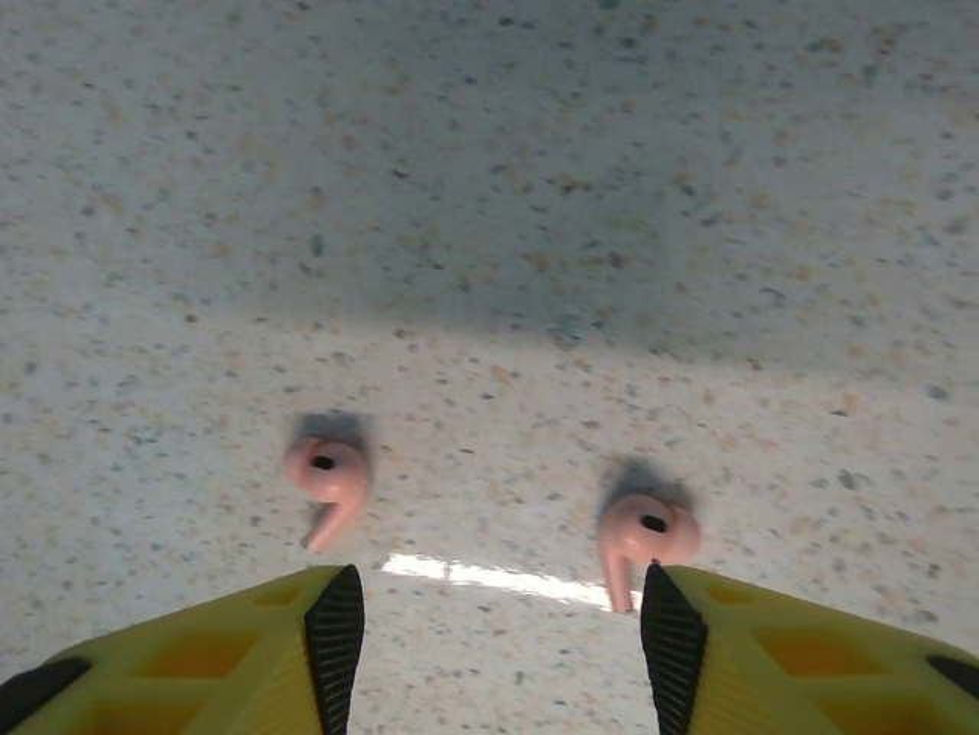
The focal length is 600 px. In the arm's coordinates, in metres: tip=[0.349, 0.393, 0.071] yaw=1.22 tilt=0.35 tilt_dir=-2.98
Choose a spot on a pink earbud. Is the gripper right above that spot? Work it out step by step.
Pink earbud: at (644, 529)
Spot straight below the gripper: (539, 477)
Error right in the image ≈ 0.025 m
Error up in the image ≈ -0.006 m
Image right, in the arm's axes = (cos(yaw), sin(yaw)) = (cos(1.22), sin(1.22)) = (0.344, 0.939)
Image up, in the arm's axes = (-sin(yaw), cos(yaw)) = (-0.939, 0.344)
Move = error right × image right + error up × image up = 0.025 × (0.344, 0.939) + (-0.006) × (-0.939, 0.344) = (0.014, 0.021) m
New position = tip + move = (0.349, 0.393) + (0.014, 0.021) = (0.363, 0.414) m
Distance to move = √(0.014² + 0.021²) = 0.025 m
Lined up (within 0.02 m)? 0.025 ≥ 0.02, so no
